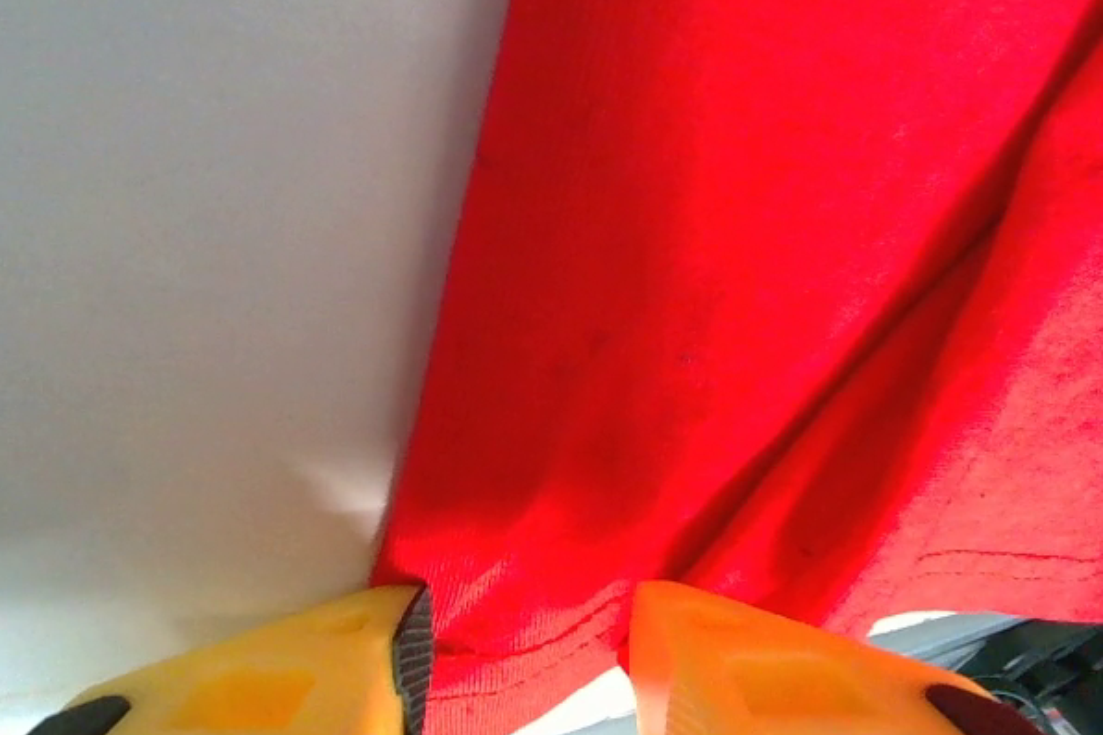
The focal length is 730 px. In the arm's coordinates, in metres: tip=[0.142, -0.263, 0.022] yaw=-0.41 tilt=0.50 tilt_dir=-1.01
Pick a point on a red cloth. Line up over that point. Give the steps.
Red cloth: at (767, 352)
Going straight down, the gripper lands at: (507, 586)
Offset right in the picture ≈ 0.035 m
Offset up in the picture ≈ 0.028 m
Picture right, in the arm's axes = (cos(yaw), sin(yaw)) = (cos(-0.41), sin(-0.41)) = (0.917, -0.399)
Picture up, in the arm's axes = (-sin(yaw), cos(yaw)) = (0.399, 0.917)
Move = offset right × picture right + offset up × picture up = 0.035 × (0.917, -0.399) + 0.028 × (0.399, 0.917) = (0.043, 0.012) m
Goal = tip + move = (0.142, -0.263) + (0.043, 0.012) = (0.185, -0.251) m
Length of the move = √(0.043² + 0.012²) = 0.045 m
Lined up before moving (within 0.02 m)? 0.045 ≥ 0.02, so no
